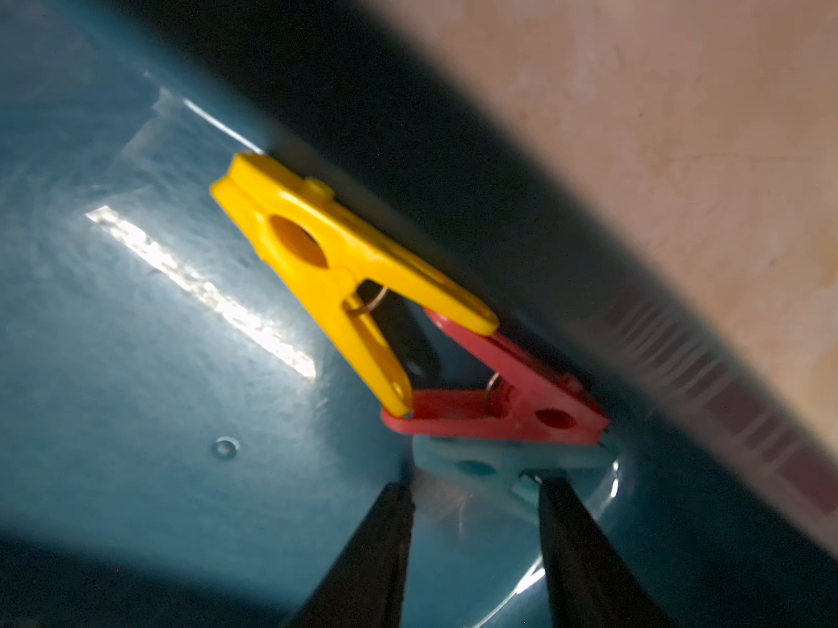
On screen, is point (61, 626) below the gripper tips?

yes

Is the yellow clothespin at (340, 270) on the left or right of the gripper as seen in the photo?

left

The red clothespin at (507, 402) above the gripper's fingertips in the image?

yes

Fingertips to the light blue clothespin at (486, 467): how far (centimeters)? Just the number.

1.1

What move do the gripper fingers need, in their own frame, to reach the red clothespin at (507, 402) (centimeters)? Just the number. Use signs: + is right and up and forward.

0.9, 2.8, 0.8

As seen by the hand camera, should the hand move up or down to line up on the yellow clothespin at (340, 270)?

up

